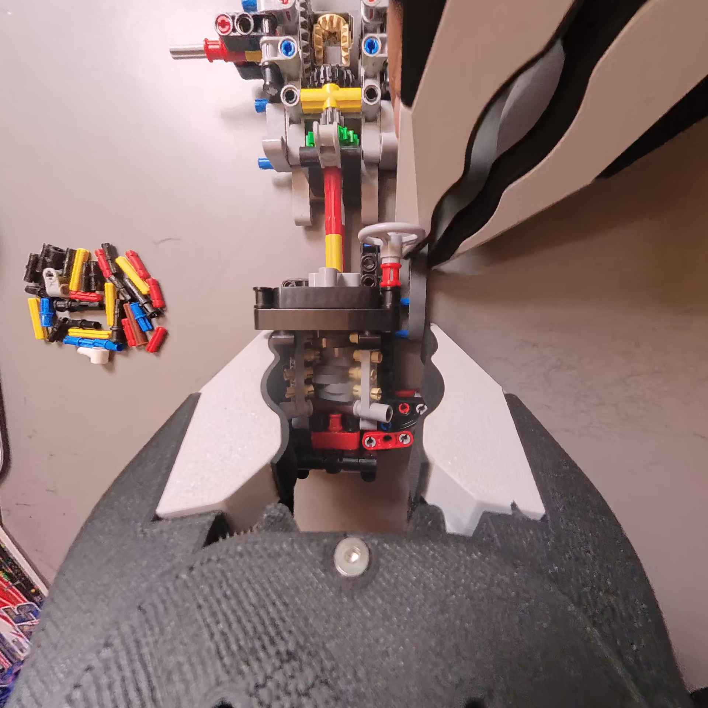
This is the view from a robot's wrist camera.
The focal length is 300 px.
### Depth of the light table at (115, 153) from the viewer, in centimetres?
15.5 cm

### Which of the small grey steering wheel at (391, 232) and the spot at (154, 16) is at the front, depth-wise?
the small grey steering wheel at (391, 232)

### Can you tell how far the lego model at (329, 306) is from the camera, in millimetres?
109 mm

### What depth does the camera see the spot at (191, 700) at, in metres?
0.037 m

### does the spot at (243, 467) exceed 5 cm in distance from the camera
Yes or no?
yes

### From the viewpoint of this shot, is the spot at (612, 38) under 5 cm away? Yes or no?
no

